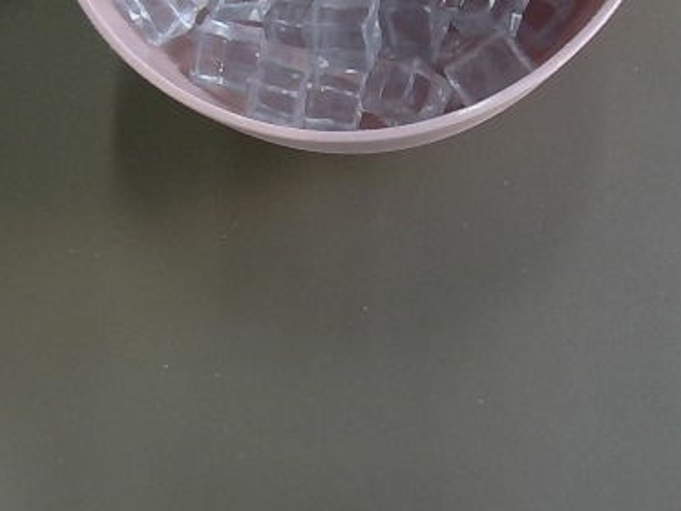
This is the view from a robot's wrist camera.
Q: Can you tell how far point 125,373 is from the camera?
A. 342 millimeters
B. 672 millimeters
A: A
Q: what is distance of point 6,305 to the camera
A. 682 millimeters
B. 182 millimeters
C. 352 millimeters
A: C
Q: Tell me how far into the scene point 50,417 sits, measured from the camera.
A. 176 millimeters
B. 91 millimeters
C. 342 millimeters
D. 665 millimeters
A: C
Q: What's the distance from my viewpoint to point 576,250?
A. 121 millimeters
B. 73 millimeters
C. 200 millimeters
D. 331 millimeters
A: D
Q: Compute the depth of point 316,413 in camera coordinates.
A. 151 millimeters
B. 331 millimeters
A: B
Q: Depth reading at point 488,395?
A. 1097 millimeters
B. 597 millimeters
C. 325 millimeters
D. 177 millimeters
A: C
Q: Guess how far point 678,196 is from the lens.
A. 156 millimeters
B. 74 millimeters
C. 330 millimeters
D. 697 millimeters
A: C
